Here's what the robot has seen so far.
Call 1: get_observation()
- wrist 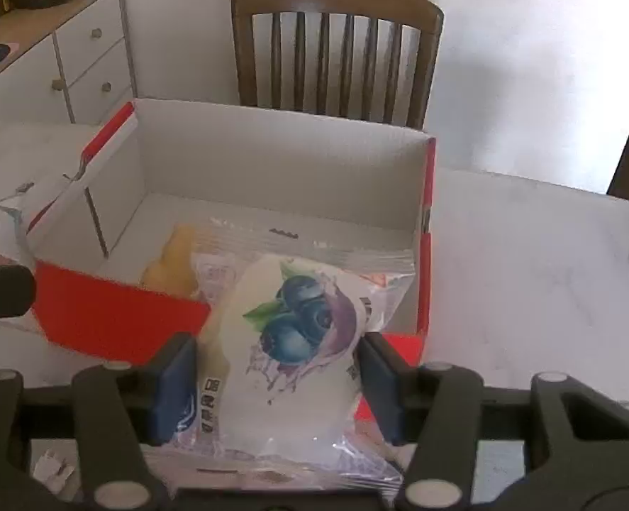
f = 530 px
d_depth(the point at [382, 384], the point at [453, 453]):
42 millimetres.
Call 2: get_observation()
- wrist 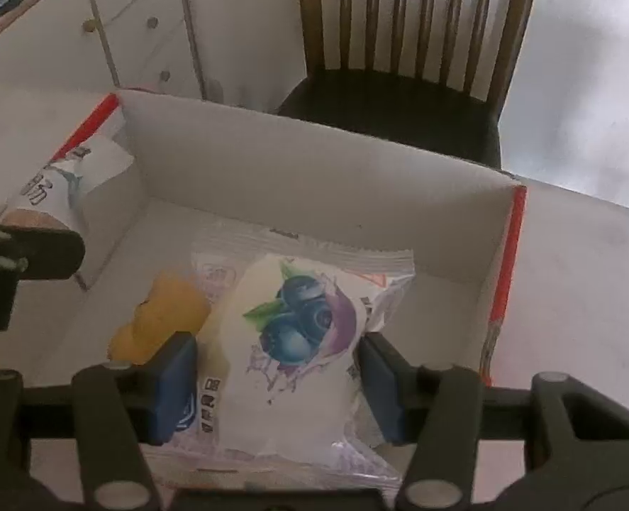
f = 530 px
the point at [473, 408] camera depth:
82 millimetres.
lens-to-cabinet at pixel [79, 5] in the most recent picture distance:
739 millimetres.
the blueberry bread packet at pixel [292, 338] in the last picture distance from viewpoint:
137 millimetres.
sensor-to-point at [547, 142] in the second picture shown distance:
1117 millimetres.
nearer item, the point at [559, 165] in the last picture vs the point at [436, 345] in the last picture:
The point at [436, 345] in the last picture.
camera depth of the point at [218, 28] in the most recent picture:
1128 millimetres.
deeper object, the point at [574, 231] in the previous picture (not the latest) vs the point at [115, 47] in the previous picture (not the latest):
The point at [115, 47] in the previous picture (not the latest).
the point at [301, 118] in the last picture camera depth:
972 millimetres.
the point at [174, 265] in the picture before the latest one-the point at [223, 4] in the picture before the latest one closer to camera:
The point at [174, 265] in the picture before the latest one.
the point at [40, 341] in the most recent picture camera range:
311 millimetres.
